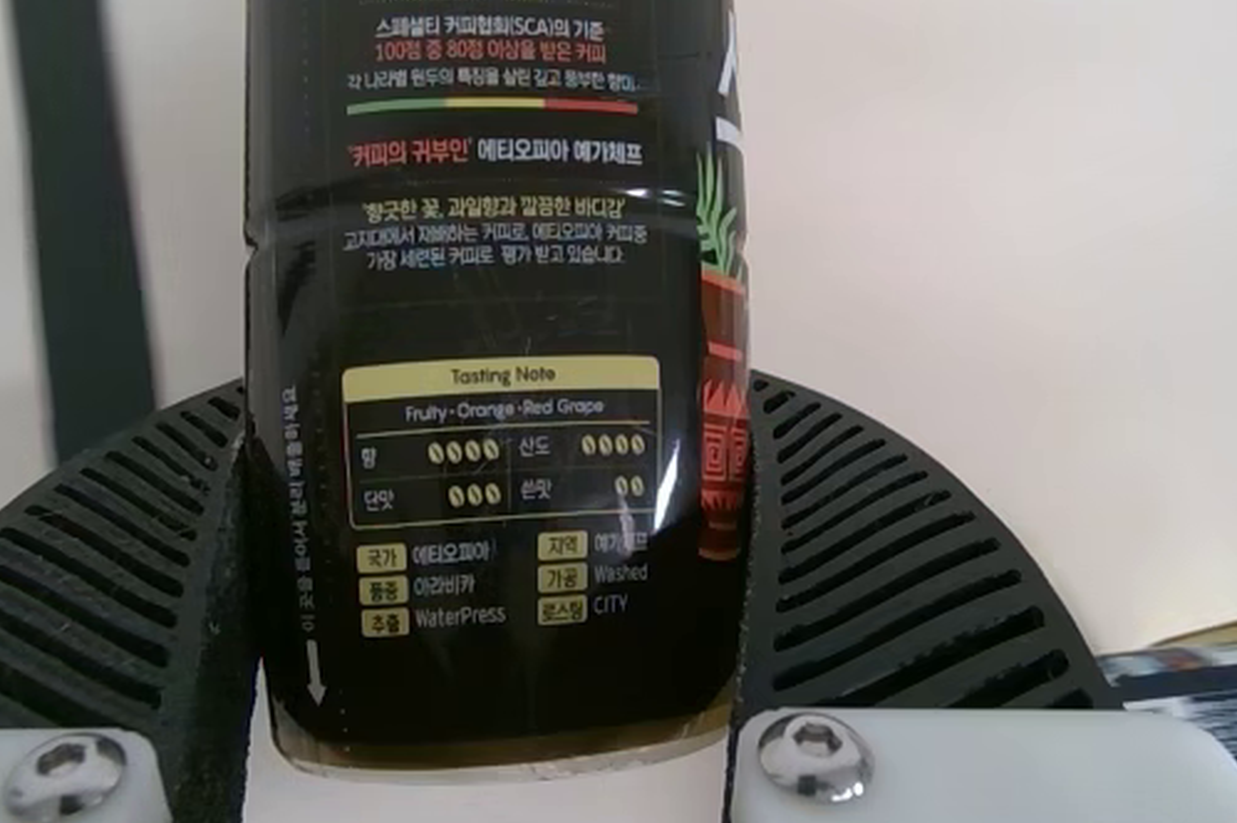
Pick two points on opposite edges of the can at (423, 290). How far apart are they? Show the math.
True size ≈ 5.3 cm
Edges: (249, 292), (745, 287)
Size in the image = √((745 - 249)² + (292 - 287)²) = 496 px
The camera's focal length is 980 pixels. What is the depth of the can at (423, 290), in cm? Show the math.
Depth = focal length × true size / size in the image = 980 × 5.3 / 496 = 10.5 cm
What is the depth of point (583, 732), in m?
0.096
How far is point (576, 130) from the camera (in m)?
0.098
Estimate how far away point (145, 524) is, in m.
0.094
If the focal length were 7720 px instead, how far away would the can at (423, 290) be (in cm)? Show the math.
Depth = focal length × true size / size in the image = 7720 × 5.3 / 496 = 82.5 cm
